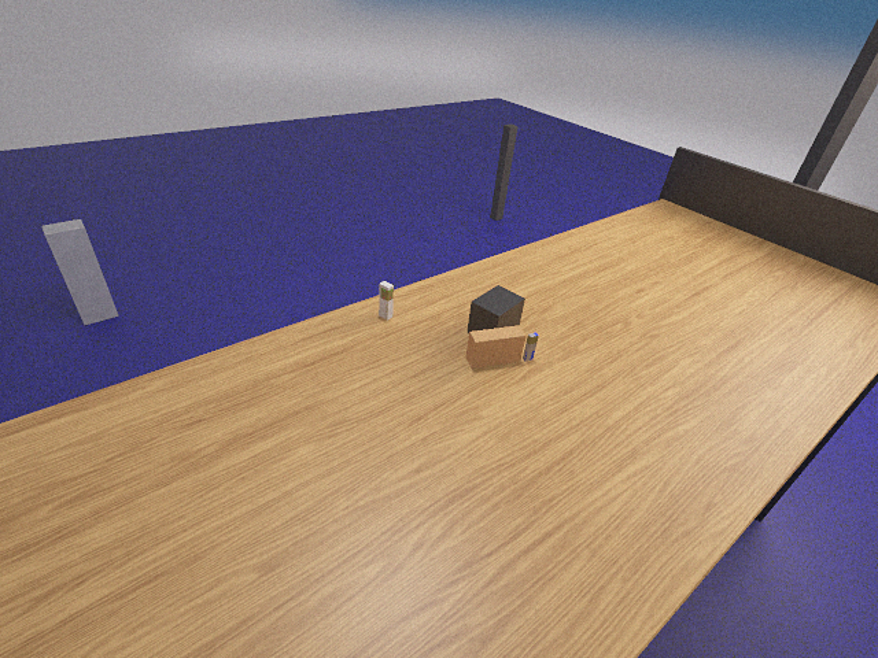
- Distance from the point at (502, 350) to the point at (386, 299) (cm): 23.8 centimeters
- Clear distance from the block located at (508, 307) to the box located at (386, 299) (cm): 14.6 centimeters
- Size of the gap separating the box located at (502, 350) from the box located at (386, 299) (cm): 17.4 centimeters
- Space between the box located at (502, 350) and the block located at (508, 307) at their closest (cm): 1.7 centimeters
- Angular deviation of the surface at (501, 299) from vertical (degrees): 90°
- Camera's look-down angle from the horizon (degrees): 37°
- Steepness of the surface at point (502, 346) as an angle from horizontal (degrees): 89°
